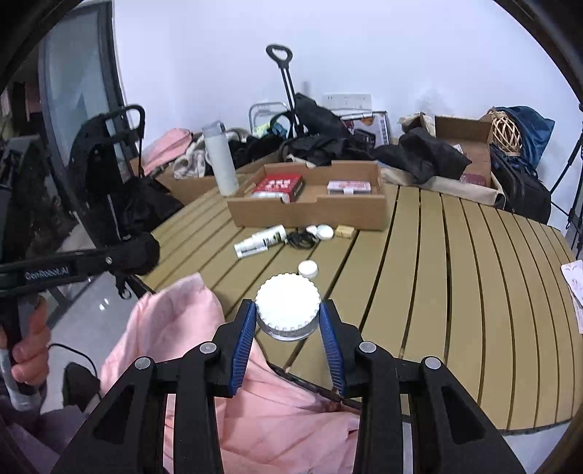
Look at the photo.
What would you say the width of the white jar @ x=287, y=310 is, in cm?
3.4 centimeters or so.
